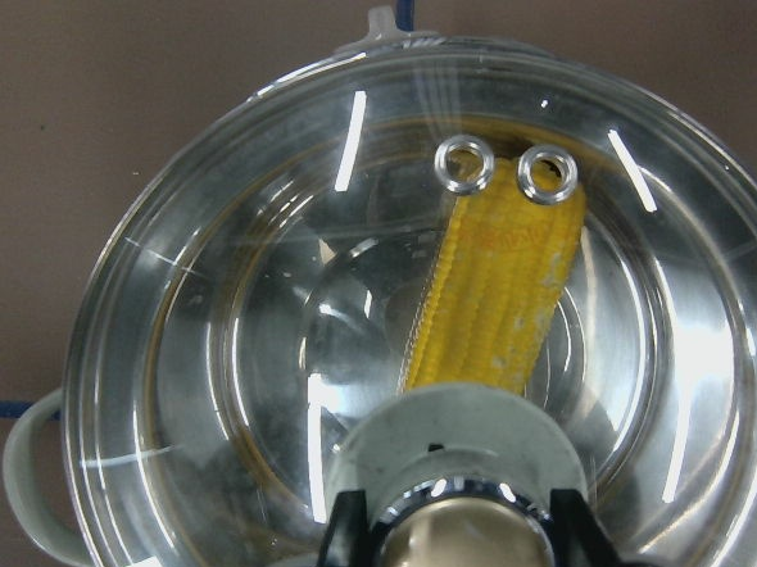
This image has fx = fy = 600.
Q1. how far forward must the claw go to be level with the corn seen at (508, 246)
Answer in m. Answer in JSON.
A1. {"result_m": 0.067}

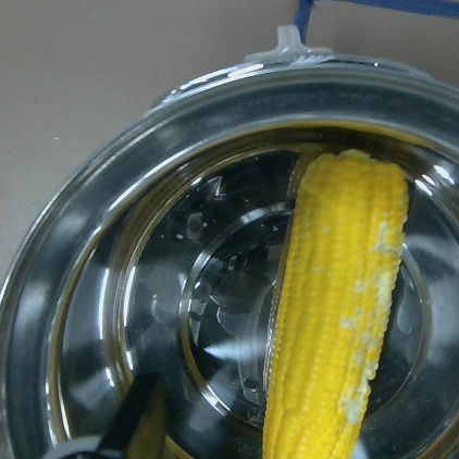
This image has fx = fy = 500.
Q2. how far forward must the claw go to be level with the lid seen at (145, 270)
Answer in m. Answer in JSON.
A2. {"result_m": 0.090}

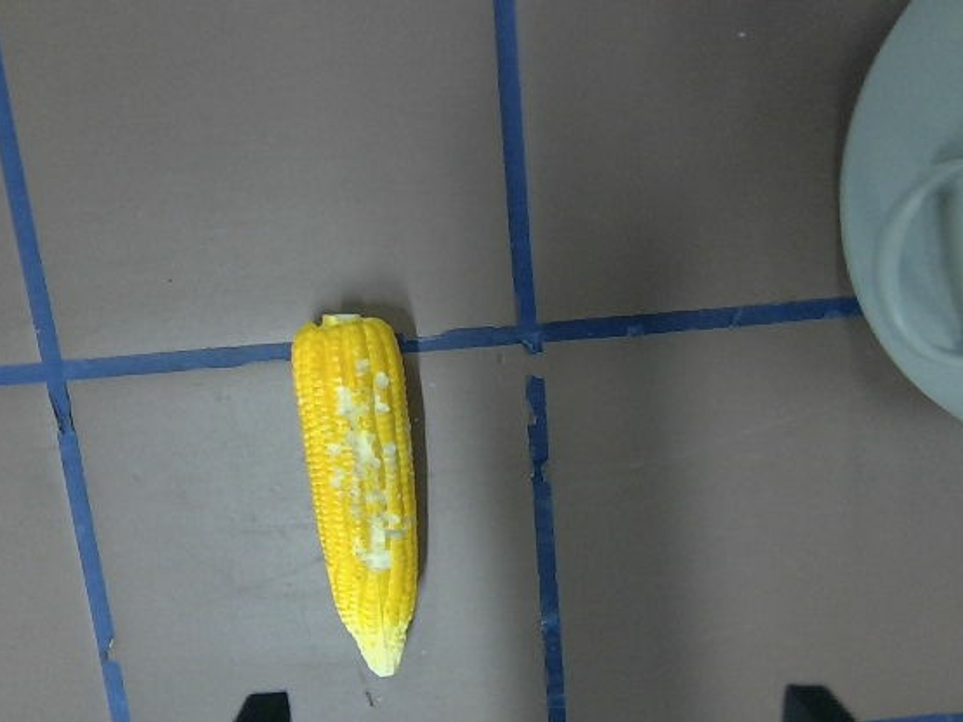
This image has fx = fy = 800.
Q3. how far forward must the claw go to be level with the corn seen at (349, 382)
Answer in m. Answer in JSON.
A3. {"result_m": 0.207}

